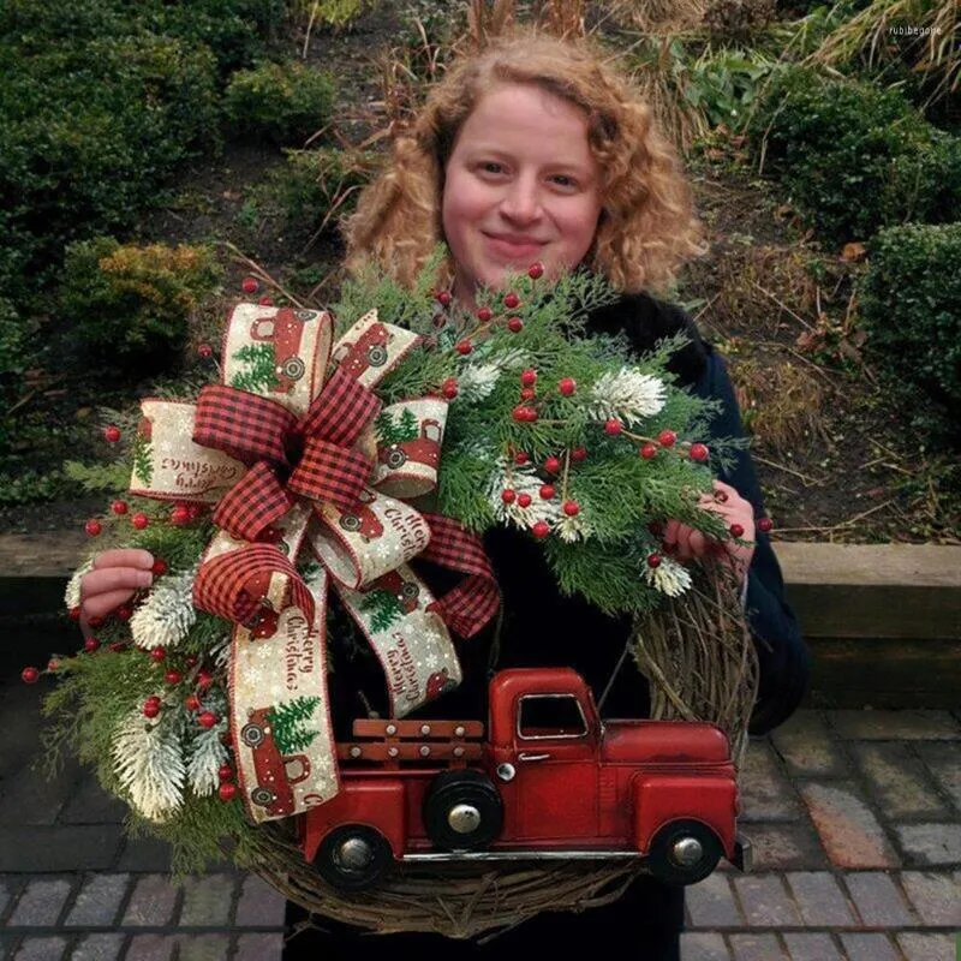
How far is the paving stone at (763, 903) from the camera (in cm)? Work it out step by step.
Edge pixels: (739, 902), (794, 902)
Actual size: about 15.8 cm
Size in pixels = 794 - 739 = 55 px
Focal length: about 1170 px
Depth = focal length * actual size / size in pixels = 1170 * 15.8 / 55 = 336.1 cm
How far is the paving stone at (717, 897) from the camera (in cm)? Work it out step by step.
Edge pixels: (686, 900), (736, 900)
Actual size: about 14.4 cm
Size in pixels = 736 - 686 = 50 px
Depth = focal length * actual size / size in pixels = 1170 * 14.4 / 50 = 337.0 cm
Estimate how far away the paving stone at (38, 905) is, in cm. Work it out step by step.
Edge pixels: (5, 925), (70, 884)
Actual size: about 21.6 cm
Size in pixels = sqrt((70 - 5)^2 + (925 - 884)^2) = 77 px
Depth = focal length * actual size / size in pixels = 1170 * 21.6 / 77 = 328.2 cm
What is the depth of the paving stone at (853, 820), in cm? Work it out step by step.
Edge pixels: (802, 787), (895, 865)
Actual size: about 37.9 cm
Size in pixels = sqrt((895 - 802)^2 + (865 - 787)^2) = 121 px
Depth = focal length * actual size / size in pixels = 1170 * 37.9 / 121 = 366.5 cm
